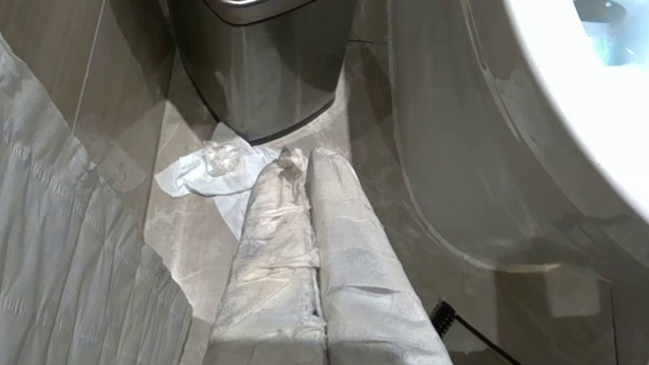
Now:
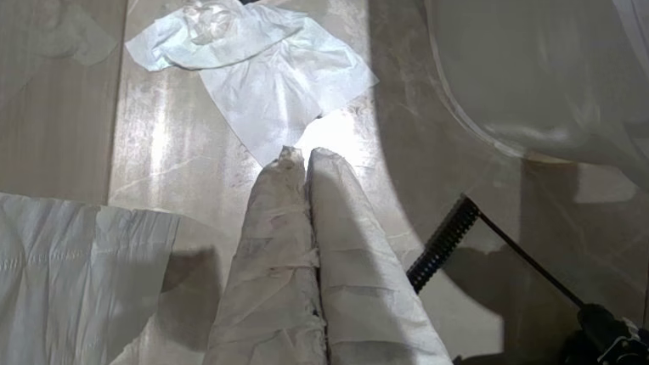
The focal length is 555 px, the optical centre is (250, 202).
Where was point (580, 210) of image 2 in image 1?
[550, 317]
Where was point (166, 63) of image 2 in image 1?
[186, 190]
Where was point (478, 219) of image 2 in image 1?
[455, 321]
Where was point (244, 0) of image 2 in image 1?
[251, 142]
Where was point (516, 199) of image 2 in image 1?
[490, 305]
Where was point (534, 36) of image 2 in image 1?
[474, 156]
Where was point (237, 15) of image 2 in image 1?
[245, 153]
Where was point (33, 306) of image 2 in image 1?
[104, 277]
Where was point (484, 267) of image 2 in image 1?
out of view
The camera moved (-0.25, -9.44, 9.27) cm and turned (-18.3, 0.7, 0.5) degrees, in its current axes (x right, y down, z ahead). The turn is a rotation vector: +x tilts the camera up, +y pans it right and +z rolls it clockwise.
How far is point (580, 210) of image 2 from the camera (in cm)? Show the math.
Match in image 1: (550, 317)
Lens distortion: small
Corrected for the turn = (550, 317) rotated by (18.3, -0.7, -0.5) degrees = (537, 135)
Shift in y = 135 - 210 = -75 px
Pixels from centre = 135 - 202 = -67 px
Depth = (focal length * move down - pixels from centre * move ahead) / shift = (555 * (-9.44) - (-67) * 9.27) / (-75) = (-5239.2 - (-621.09)) / (-75) = -4618.11 / (-75) = 61.6 cm
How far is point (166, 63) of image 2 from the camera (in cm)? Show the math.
Match in image 1: (186, 190)
Lens distortion: small
Corrected for the turn = (186, 190) rotated by (18.3, -0.7, -0.5) degrees = (174, 6)
Shift in y = 6 - 63 = -57 px
Pixels from centre = 6 - 202 = -196 px
Depth = (focal length * move down - pixels from centre * move ahead) / shift = (555 * (-9.44) - (-196) * 9.27) / (-57) = (-5239.2 - (-1816.92)) / (-57) = -3422.28 / (-57) = 60.0 cm
